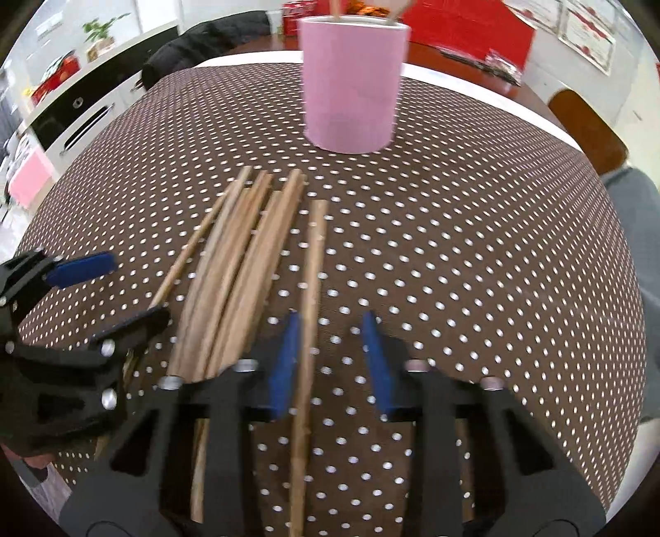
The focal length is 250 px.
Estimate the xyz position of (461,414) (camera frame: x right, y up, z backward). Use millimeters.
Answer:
(42, -52, -63)

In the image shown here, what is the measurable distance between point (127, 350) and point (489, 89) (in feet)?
2.00

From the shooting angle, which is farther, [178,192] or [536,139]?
[536,139]

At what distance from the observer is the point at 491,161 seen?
20.4cm

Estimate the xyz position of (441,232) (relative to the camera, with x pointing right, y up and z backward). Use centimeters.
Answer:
(7.3, 1.4, -15.8)

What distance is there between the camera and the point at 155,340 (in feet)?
0.38

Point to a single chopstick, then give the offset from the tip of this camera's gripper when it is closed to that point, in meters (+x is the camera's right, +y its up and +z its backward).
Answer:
[309,298], offset (-0.012, 0.014, -0.003)

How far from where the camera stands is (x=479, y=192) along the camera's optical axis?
0.588 feet

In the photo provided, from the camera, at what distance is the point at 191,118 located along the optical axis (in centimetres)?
24.4

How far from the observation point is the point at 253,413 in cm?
6.4

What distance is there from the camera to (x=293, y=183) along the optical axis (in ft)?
0.57

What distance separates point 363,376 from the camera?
0.371 feet

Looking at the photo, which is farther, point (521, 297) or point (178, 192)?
point (178, 192)

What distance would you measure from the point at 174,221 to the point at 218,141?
0.311ft

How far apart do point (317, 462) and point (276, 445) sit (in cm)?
2.1

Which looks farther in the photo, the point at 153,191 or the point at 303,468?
the point at 153,191

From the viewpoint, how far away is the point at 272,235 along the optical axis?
0.494 feet
